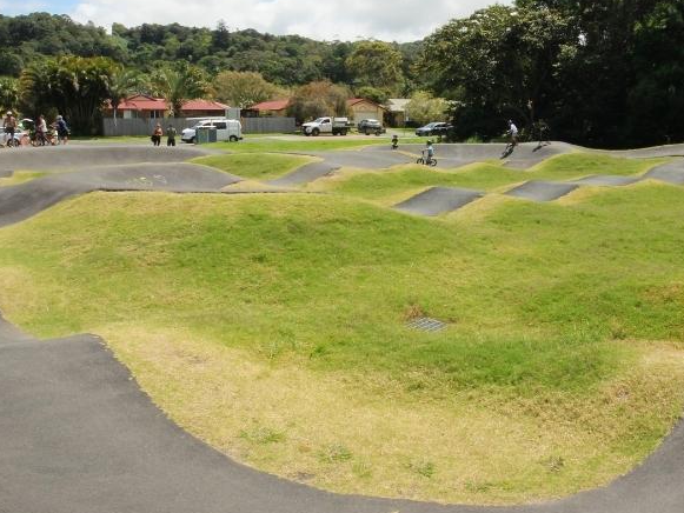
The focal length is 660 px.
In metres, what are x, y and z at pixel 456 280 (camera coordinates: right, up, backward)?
(2.57, -0.52, -14.70)

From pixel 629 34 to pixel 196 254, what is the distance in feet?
153

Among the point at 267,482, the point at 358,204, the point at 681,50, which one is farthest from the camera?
the point at 681,50

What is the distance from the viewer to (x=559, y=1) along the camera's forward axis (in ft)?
183

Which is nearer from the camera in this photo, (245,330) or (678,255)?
(245,330)

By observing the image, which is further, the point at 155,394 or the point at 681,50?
the point at 681,50

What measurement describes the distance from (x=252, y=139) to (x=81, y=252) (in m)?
41.5

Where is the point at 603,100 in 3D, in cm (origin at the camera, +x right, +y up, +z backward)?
(2133, 1271, -5144)

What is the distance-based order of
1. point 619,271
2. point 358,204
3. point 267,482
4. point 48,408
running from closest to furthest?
point 267,482, point 48,408, point 619,271, point 358,204

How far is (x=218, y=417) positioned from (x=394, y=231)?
915 centimetres

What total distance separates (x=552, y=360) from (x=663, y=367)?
1536mm

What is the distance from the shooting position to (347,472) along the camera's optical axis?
7.42 meters

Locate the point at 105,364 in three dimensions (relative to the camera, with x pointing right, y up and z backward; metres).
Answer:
(-3.36, -1.51, -9.95)

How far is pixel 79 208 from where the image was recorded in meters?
19.7

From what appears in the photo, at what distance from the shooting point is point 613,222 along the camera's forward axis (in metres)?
18.9

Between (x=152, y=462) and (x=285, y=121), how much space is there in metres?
72.8

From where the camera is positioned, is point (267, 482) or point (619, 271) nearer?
point (267, 482)

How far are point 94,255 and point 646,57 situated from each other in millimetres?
45050

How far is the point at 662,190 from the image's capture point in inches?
934

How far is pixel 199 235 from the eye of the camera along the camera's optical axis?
638 inches

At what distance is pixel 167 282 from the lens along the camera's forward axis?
14447 mm

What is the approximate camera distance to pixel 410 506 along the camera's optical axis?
6.69m

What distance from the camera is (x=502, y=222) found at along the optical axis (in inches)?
769
